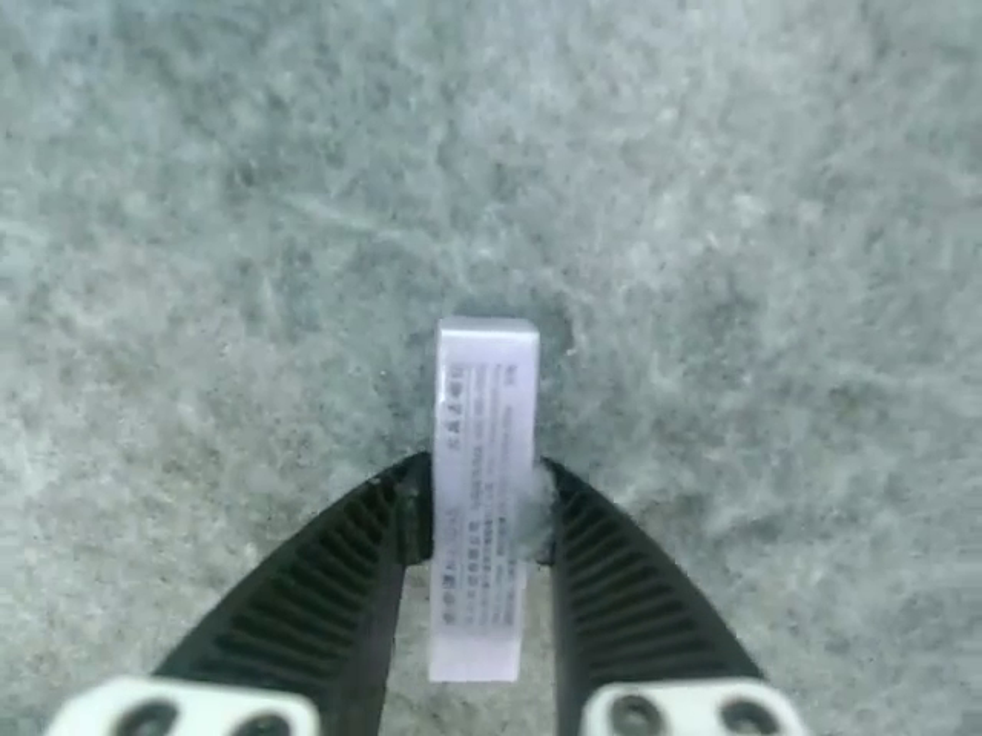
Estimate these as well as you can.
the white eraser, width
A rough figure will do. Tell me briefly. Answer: About 15 millimetres, judging by the image.
